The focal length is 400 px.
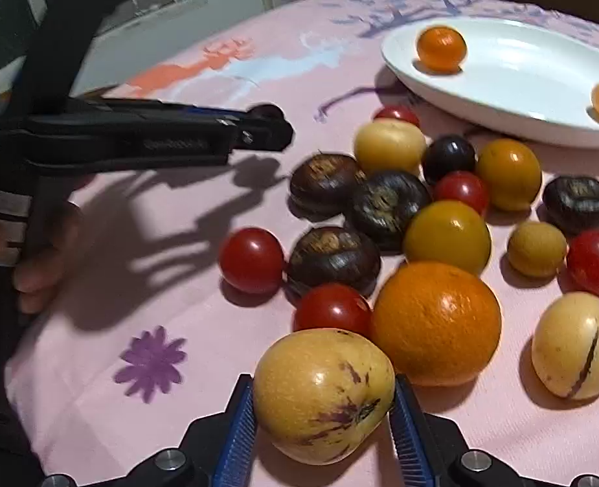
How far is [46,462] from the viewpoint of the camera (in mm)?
131

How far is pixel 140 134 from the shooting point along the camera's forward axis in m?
0.14

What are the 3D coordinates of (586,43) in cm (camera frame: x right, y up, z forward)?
(40.9, 31.2, 41.9)

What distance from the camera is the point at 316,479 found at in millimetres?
116

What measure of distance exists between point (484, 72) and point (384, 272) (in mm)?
260

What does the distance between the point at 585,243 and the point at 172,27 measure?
1540 millimetres

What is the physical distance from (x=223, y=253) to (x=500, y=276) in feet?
0.42

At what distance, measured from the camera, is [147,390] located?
147mm

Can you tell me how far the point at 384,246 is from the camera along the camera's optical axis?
18.5 centimetres

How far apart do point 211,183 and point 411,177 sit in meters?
0.13

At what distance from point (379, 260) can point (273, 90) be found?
24.0 centimetres

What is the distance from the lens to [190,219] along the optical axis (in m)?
0.23

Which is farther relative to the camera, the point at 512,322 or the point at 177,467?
the point at 512,322

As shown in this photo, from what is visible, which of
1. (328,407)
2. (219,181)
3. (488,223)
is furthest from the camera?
(219,181)

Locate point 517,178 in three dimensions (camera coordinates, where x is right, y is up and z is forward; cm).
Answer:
(10.8, 3.5, 17.7)

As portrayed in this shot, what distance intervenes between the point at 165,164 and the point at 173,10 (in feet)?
4.84

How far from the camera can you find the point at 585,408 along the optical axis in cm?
11.4

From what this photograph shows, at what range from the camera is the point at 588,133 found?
193 millimetres

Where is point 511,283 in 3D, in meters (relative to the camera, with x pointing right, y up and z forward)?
(0.097, -0.017, 0.164)

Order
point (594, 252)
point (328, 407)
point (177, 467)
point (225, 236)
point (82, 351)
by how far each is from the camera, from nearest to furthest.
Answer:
point (177, 467), point (328, 407), point (594, 252), point (82, 351), point (225, 236)

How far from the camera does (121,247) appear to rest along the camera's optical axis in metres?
0.22

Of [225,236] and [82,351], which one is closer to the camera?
[82,351]

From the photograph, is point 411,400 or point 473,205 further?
point 473,205
